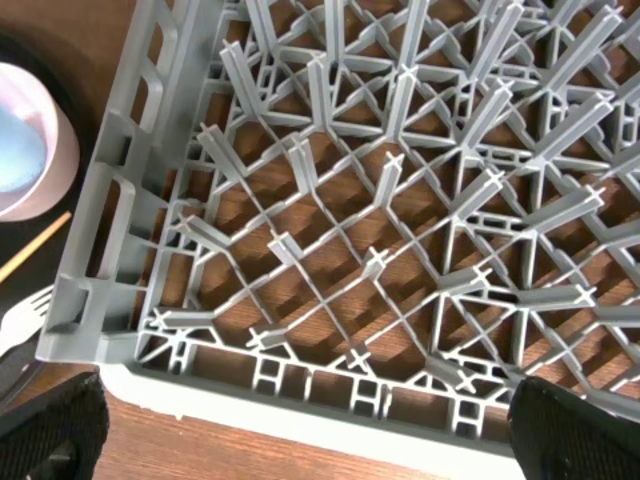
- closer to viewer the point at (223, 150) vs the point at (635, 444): the point at (635, 444)
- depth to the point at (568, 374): 12 inches
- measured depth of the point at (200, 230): 10 inches
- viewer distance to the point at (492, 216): 12 inches
